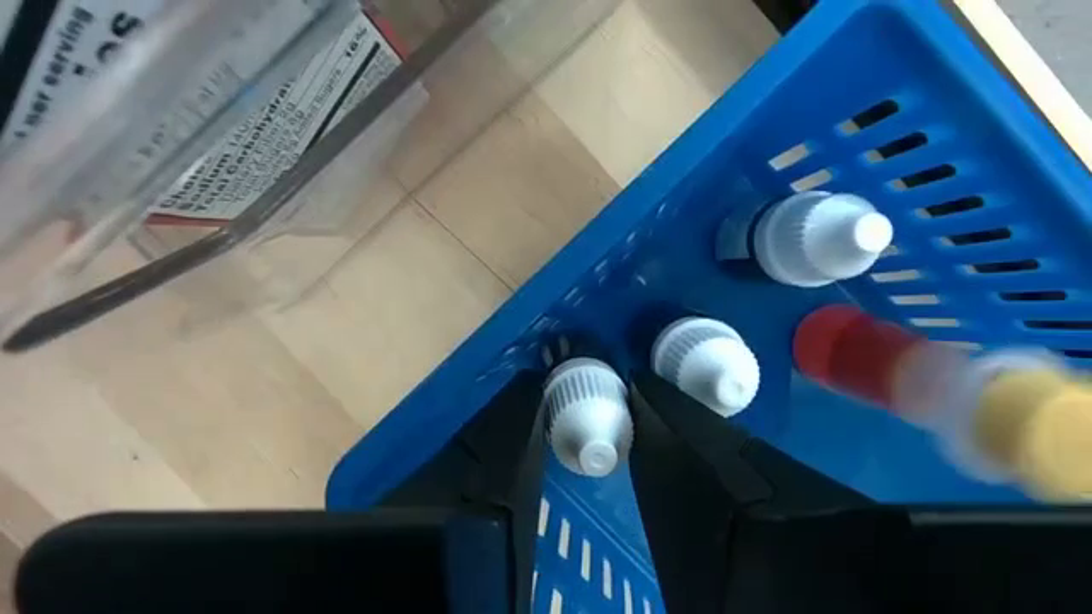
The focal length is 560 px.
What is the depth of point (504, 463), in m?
0.07
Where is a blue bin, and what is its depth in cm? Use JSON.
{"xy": [877, 91], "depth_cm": 9.3}
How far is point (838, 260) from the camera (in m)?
0.10
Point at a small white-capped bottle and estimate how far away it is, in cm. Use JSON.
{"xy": [703, 359], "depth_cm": 10.2}
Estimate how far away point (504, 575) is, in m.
0.06
